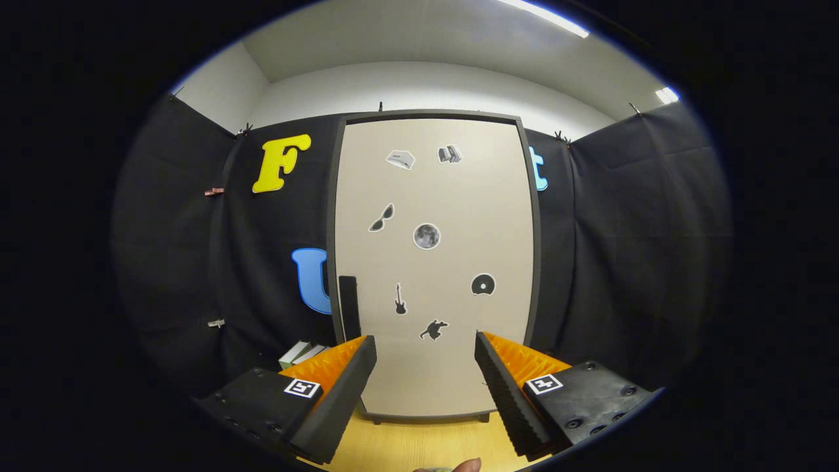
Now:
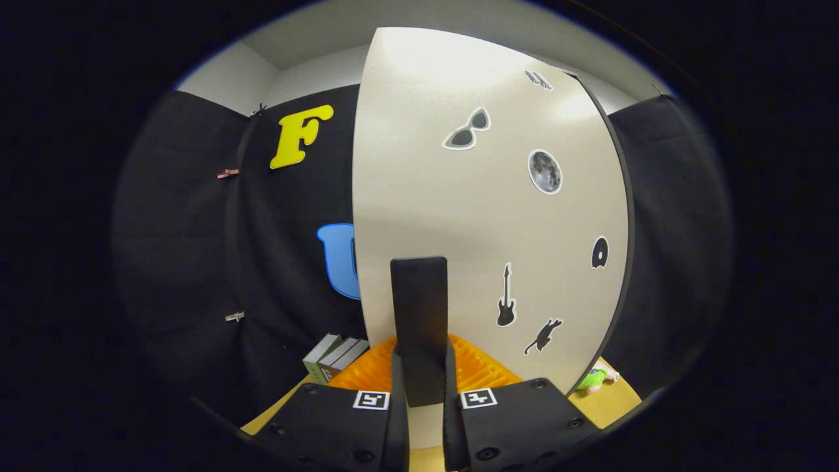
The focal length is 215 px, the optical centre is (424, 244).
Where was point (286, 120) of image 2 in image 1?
[269, 146]
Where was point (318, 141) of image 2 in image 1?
[296, 170]
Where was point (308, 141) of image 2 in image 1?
[287, 170]
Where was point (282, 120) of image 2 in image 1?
[265, 145]
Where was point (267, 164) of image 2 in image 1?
[249, 187]
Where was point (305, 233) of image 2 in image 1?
[281, 254]
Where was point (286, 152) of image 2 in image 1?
[267, 178]
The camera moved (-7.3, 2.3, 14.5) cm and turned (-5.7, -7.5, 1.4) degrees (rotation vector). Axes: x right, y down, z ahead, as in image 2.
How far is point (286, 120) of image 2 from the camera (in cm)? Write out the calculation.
Same point in image 1: (269, 146)
Lens distortion: too large to triangulate
Depth by eye ≈ 62.7 cm
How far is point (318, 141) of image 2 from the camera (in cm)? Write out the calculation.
Same point in image 1: (296, 170)
Lens distortion: too large to triangulate
Depth by eye ≈ 67.0 cm
